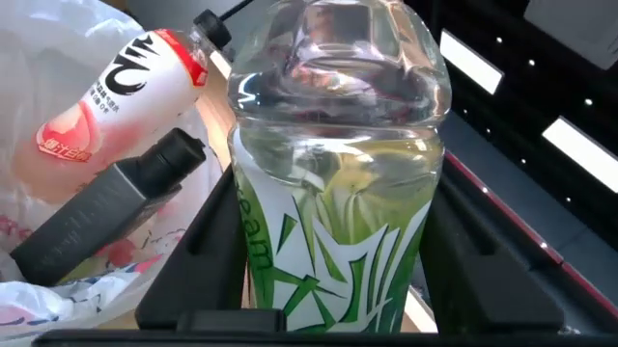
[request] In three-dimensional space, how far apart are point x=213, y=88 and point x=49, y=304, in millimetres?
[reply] 600 millimetres.
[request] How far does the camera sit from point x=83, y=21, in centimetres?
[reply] 24.8 centimetres.
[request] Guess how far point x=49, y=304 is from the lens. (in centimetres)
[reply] 15.3 centimetres.
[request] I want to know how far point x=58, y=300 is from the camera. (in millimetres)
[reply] 156 millimetres.
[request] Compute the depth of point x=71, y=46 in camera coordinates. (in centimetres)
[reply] 26.1 centimetres.
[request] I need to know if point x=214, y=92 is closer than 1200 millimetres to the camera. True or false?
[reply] True.
